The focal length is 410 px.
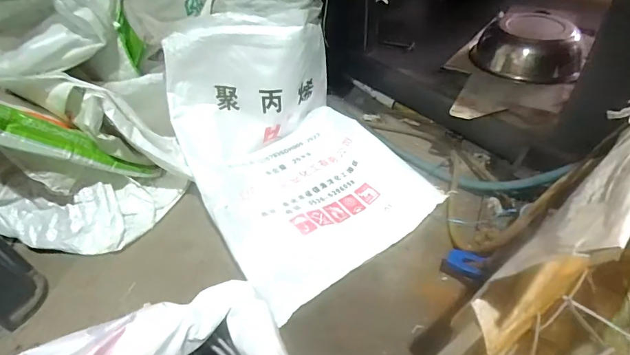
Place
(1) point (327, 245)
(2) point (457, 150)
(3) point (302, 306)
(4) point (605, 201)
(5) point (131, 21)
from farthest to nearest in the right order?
(2) point (457, 150) > (5) point (131, 21) > (1) point (327, 245) > (3) point (302, 306) > (4) point (605, 201)

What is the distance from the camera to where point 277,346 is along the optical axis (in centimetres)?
48.2

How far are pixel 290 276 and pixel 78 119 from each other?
61.5 cm

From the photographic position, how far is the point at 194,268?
3.324ft

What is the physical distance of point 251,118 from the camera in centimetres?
114.2

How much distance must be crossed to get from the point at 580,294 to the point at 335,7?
3.290 ft

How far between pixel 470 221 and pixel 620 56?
1.530 ft

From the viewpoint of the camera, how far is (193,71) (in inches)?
42.72

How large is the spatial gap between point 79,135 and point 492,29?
115.9 centimetres

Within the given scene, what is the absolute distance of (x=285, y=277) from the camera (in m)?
0.914

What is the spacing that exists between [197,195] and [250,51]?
402mm

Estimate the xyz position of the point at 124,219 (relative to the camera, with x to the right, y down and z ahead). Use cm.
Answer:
(-49.1, 10.9, 105.9)

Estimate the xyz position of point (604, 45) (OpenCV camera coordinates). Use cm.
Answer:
(57.8, -26.4, 82.0)

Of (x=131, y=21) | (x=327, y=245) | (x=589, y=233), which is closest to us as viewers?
(x=589, y=233)

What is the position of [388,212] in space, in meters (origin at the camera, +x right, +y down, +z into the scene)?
(0.190, 0.092, 1.065)

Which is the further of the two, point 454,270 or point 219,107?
point 219,107

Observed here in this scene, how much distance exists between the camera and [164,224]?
107.6 centimetres

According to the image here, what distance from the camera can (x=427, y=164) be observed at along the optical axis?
1.179 meters

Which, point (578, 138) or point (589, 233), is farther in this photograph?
point (578, 138)

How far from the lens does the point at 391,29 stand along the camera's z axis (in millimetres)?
1329

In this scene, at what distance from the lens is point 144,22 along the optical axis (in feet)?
3.567

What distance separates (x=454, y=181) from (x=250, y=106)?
0.594 m

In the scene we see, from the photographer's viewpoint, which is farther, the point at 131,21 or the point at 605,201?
the point at 131,21
